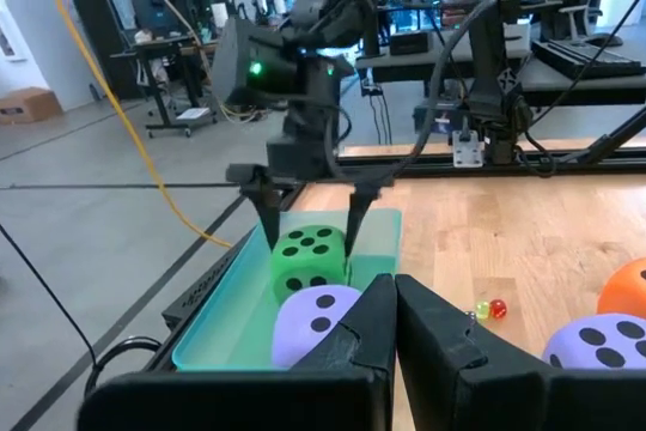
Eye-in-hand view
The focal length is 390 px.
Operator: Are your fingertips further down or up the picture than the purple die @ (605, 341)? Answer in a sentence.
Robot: The fingertips are further up in the picture.
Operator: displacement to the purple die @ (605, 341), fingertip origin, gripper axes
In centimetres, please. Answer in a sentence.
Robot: In the end effector's own frame, reaching the purple die @ (605, 341) takes a move of 16.5 cm to the right, 11.8 cm down and 13.0 cm forward.
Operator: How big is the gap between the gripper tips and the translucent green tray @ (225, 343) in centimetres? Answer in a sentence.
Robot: The distance separating the translucent green tray @ (225, 343) from the fingertips is 34.8 cm.
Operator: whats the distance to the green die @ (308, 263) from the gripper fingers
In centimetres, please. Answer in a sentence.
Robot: Right now, the green die @ (308, 263) is 31.2 cm from the gripper tips.
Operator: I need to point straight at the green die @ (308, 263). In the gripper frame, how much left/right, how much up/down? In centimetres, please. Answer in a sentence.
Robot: To line the gripper up with the green die @ (308, 263) in its own frame, it should move 6.4 cm to the left and 13.0 cm down.
